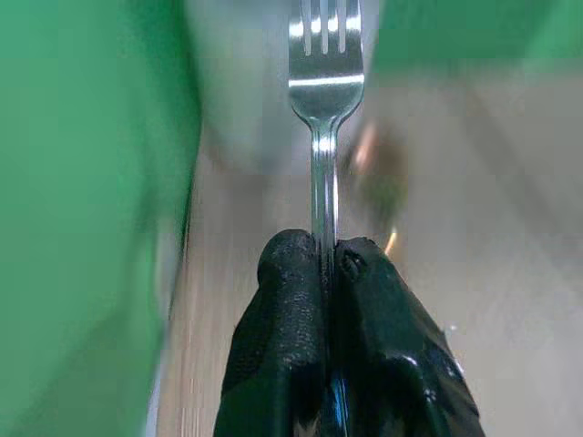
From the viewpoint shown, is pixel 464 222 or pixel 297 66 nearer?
pixel 297 66

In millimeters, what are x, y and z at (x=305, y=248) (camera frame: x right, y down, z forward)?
(3, 6, 85)

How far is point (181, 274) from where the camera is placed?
0.213 m

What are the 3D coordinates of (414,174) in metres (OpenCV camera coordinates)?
(0.087, -0.033, 0.270)

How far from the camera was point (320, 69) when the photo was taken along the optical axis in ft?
0.360

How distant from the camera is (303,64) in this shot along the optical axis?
11.1 cm

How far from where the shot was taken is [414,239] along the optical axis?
238mm

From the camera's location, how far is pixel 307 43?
11.2 cm

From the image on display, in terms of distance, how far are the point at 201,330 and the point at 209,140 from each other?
0.120 m

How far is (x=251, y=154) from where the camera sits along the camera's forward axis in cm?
23.5

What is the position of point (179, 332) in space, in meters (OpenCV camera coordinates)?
(-0.060, 0.060, 0.196)

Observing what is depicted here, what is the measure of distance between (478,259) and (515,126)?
14.6 centimetres

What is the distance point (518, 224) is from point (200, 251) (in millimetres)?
210

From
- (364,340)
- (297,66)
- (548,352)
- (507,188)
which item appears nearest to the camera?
(364,340)

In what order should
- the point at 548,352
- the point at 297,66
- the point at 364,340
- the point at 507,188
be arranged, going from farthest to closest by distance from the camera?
the point at 507,188 → the point at 548,352 → the point at 297,66 → the point at 364,340

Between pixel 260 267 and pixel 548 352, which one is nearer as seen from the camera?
pixel 260 267

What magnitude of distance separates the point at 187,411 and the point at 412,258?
151 mm

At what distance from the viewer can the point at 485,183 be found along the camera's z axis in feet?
0.887

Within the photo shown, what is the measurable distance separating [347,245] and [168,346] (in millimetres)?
143

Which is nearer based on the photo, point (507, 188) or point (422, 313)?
point (422, 313)

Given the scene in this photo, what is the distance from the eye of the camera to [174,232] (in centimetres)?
20.9

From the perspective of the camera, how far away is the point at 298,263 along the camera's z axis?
7.8 centimetres

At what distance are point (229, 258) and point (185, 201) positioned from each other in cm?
4.3
